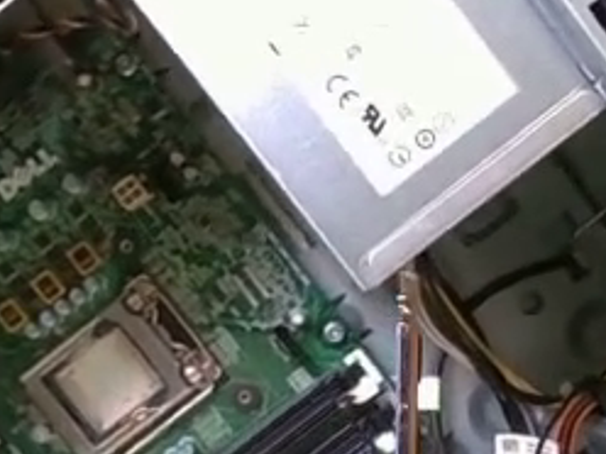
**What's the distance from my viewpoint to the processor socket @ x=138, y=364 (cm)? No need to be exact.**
38 cm.

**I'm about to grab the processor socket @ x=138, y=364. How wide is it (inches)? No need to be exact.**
3 in.

